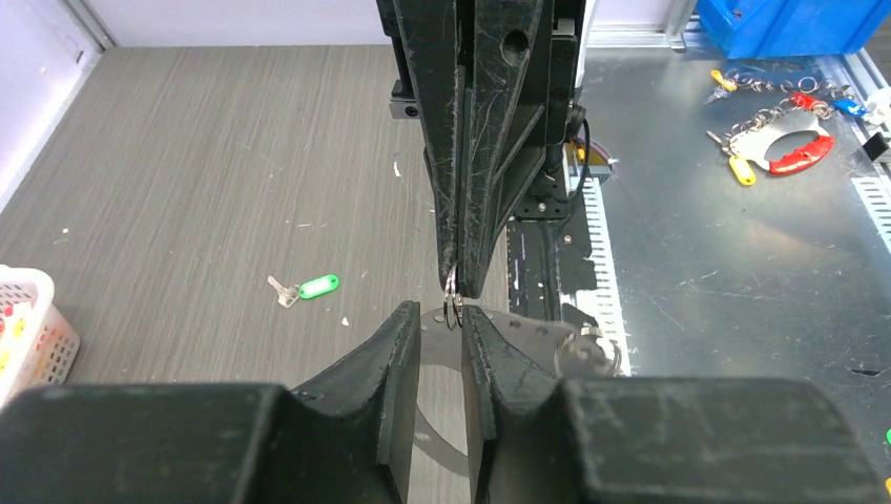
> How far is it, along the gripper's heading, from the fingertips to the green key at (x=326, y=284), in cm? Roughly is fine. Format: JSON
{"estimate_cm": 25}
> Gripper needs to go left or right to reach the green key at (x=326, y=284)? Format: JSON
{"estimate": "left"}
